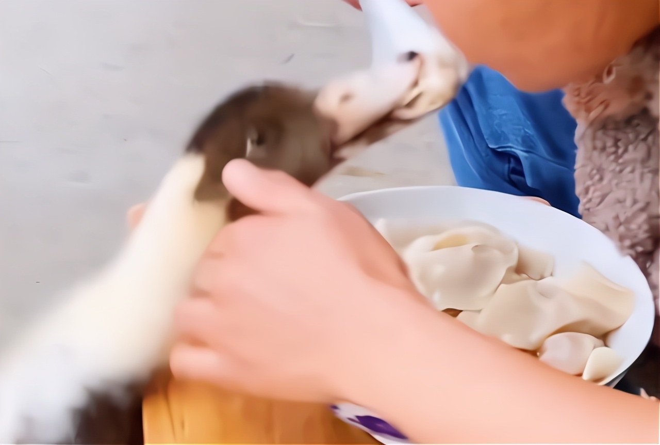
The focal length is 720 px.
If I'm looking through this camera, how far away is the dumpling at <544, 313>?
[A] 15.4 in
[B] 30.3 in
[A]
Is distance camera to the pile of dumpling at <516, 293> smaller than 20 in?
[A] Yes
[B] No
[A]
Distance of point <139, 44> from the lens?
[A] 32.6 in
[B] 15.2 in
[B]
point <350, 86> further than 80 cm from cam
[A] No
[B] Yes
[A]
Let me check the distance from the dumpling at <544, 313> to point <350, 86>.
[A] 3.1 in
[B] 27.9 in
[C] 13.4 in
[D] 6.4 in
[D]
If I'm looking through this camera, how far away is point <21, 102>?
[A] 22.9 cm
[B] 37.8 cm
[B]
